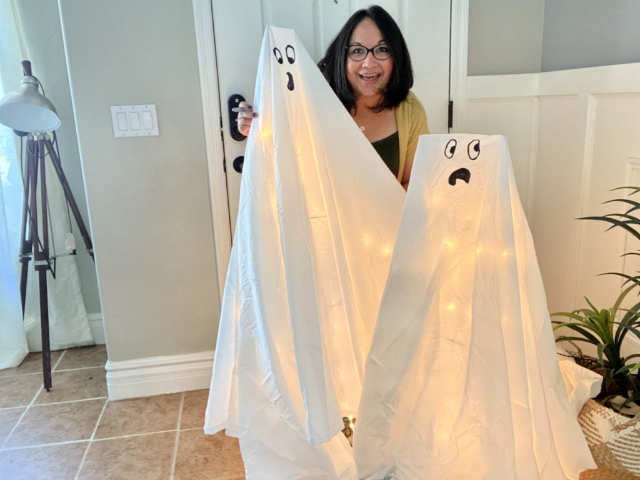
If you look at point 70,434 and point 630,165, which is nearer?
point 630,165

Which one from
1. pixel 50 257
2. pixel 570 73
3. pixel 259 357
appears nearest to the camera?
pixel 259 357

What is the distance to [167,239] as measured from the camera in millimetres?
2039

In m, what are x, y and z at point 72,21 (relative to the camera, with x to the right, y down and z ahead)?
(-0.85, -0.75, 1.81)

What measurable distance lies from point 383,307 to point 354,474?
485 millimetres

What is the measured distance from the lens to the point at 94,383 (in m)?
2.27

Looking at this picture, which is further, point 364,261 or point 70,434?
point 70,434

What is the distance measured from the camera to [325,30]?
6.32ft

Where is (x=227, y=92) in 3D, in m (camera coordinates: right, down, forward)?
(-0.34, -0.54, 1.93)

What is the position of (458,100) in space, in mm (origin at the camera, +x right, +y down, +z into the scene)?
(532, -537, 2033)

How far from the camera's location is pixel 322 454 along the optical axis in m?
1.46

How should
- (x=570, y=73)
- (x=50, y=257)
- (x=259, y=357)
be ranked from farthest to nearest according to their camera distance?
1. (x=50, y=257)
2. (x=570, y=73)
3. (x=259, y=357)

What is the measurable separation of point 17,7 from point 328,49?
1455 millimetres

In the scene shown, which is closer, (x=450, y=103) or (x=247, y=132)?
(x=247, y=132)

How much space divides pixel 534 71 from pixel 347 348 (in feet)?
4.46

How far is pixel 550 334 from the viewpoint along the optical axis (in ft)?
4.24

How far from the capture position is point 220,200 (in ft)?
6.61

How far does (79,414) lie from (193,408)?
1.45 ft

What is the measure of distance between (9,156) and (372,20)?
176 cm

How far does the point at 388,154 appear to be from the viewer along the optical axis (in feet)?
5.65

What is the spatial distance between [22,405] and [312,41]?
1822 millimetres

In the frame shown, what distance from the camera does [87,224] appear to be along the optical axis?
8.49 ft

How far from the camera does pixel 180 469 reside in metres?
1.72
